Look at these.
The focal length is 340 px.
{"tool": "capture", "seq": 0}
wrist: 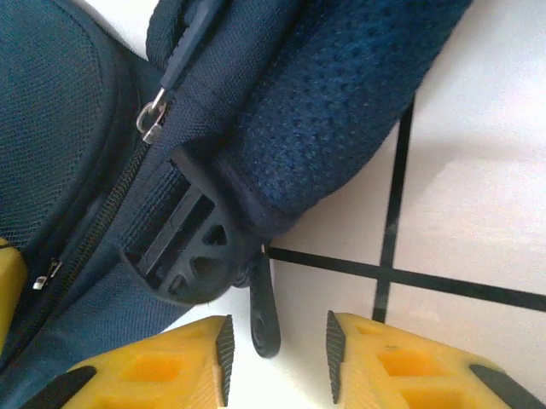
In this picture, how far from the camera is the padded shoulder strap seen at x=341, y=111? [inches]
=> Roughly 2.8 inches
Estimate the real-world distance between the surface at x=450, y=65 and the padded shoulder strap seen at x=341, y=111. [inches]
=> Roughly 2.1 inches
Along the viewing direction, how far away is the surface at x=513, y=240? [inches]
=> Roughly 3.3 inches
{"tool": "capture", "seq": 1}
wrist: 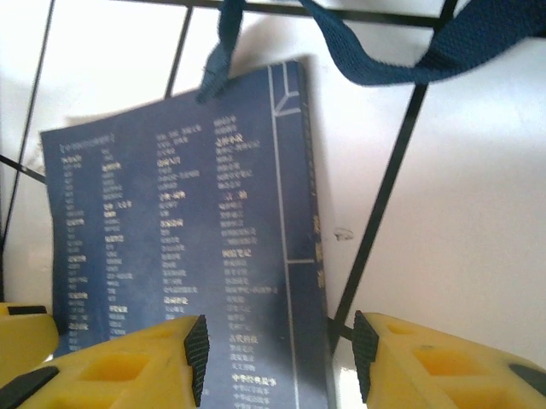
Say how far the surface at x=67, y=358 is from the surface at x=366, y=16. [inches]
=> Roughly 4.9 inches
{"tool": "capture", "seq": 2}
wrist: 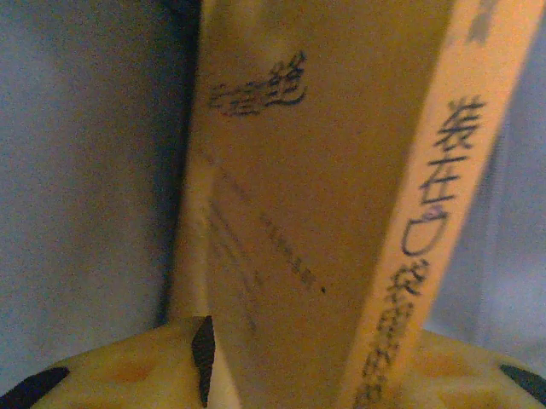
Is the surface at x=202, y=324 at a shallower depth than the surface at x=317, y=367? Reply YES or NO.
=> NO
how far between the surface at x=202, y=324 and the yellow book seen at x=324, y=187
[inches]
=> Roughly 2.0 inches
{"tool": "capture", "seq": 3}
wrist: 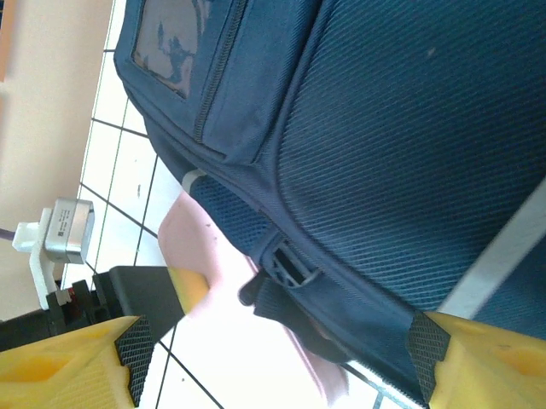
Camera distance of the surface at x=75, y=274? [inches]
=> Roughly 20.0 inches
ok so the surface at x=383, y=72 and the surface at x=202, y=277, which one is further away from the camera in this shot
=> The surface at x=202, y=277
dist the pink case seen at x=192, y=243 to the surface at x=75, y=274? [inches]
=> Roughly 12.4 inches
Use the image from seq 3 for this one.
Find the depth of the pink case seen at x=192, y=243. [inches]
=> Roughly 11.9 inches
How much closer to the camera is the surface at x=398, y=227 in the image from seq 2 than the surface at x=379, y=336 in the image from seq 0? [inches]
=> 1.2 inches
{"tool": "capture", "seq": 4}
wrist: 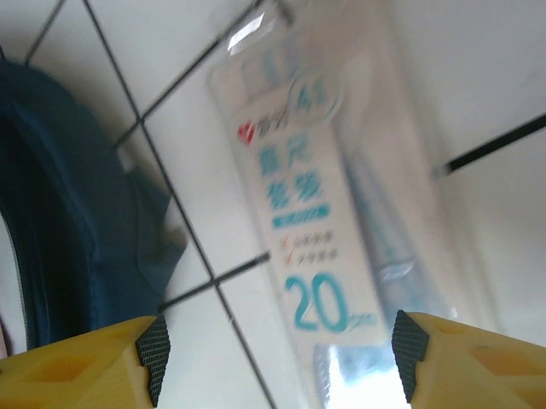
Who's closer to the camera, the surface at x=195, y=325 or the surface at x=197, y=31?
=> The surface at x=197, y=31
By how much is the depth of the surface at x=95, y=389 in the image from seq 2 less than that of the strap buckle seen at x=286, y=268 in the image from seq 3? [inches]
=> 4.2 inches
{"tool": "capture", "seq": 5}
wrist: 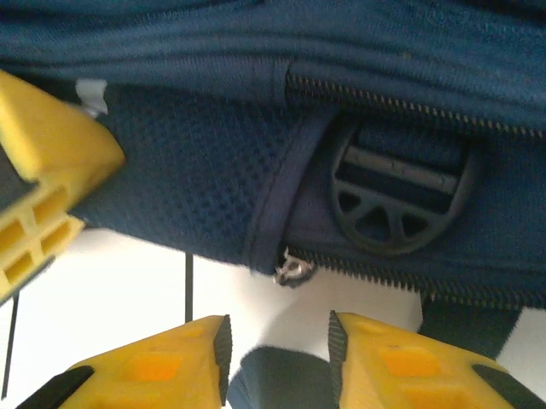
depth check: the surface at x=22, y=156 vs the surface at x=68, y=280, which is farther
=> The surface at x=68, y=280
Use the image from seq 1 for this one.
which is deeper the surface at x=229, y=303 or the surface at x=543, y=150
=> The surface at x=229, y=303
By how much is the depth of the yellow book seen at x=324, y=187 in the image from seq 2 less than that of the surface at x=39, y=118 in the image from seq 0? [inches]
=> 2.8 inches
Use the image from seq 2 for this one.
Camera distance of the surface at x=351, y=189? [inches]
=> Roughly 1.9 inches
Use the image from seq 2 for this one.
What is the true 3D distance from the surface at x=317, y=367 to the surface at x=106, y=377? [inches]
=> Roughly 1.6 inches
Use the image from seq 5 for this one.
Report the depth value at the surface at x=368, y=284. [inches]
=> Roughly 5.3 inches
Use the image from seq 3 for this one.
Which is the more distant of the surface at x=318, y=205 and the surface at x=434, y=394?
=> The surface at x=318, y=205
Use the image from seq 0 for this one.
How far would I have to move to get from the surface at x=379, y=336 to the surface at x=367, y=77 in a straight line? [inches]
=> Roughly 2.2 inches
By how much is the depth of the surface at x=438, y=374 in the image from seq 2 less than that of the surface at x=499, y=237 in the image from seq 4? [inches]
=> 1.9 inches
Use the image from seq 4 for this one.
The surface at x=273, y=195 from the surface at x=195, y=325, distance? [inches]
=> Roughly 3.6 inches
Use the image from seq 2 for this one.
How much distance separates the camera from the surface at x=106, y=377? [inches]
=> Roughly 2.5 inches
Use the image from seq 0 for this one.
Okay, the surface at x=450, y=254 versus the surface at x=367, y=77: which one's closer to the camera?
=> The surface at x=367, y=77
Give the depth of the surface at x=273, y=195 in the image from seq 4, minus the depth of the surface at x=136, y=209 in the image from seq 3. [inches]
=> -9.6 inches
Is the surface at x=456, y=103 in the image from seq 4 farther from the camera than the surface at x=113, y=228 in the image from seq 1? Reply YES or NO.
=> NO
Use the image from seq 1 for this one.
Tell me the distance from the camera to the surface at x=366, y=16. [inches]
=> Roughly 4.3 inches
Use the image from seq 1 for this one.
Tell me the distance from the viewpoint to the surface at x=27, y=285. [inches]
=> Roughly 7.4 inches
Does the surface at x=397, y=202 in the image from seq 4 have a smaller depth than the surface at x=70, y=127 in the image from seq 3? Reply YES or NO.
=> YES
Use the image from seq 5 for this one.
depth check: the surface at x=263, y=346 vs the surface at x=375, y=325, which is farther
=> The surface at x=263, y=346
